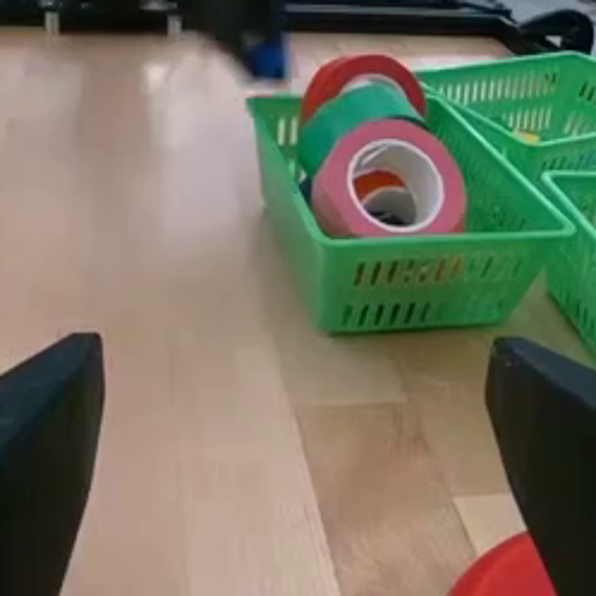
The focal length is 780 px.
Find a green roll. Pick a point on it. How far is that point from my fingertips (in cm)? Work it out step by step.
Where the fingertips would meet: at (309, 375), depth: about 10.9 cm
Green roll: at (369, 101), depth: about 36.6 cm
Ahead = object depth - fingertip depth = 36.6 - 10.9 = 25.7 cm
Right of the fingertips: about 5.4 cm
Down from the fingertips: about -8.5 cm
Total distance = sqrt(ahead^2 + right^2 + down^2) = sqrt(25.7^2 + 5.4^2 + (-8.5)^2) = 27.6 cm
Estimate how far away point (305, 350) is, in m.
0.334
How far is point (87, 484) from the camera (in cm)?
9.7
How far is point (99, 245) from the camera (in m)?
0.394
